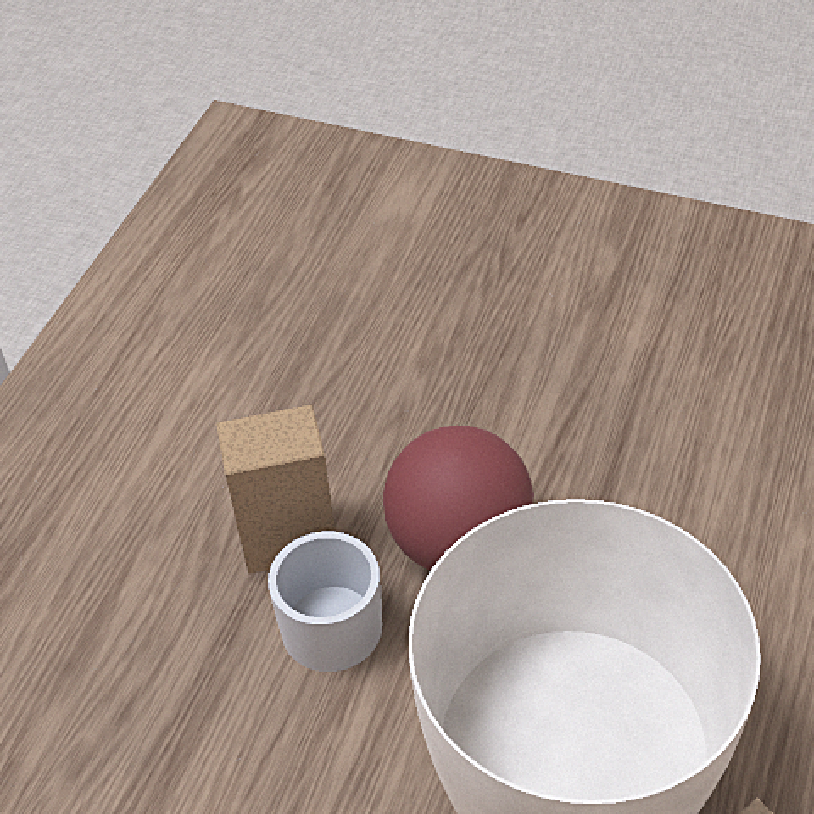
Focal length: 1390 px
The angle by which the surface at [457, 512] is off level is 47 degrees.
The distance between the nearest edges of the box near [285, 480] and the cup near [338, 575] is 1.4 cm.
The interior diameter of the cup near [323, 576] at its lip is 4.0 cm.
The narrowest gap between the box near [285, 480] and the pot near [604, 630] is 7.7 cm.
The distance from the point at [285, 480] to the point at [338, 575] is 5.5 cm.
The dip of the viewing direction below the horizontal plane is 49 degrees.
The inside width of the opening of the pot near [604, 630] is 12.5 cm.
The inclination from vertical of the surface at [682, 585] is 4 degrees.
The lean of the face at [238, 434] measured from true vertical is 90 degrees.
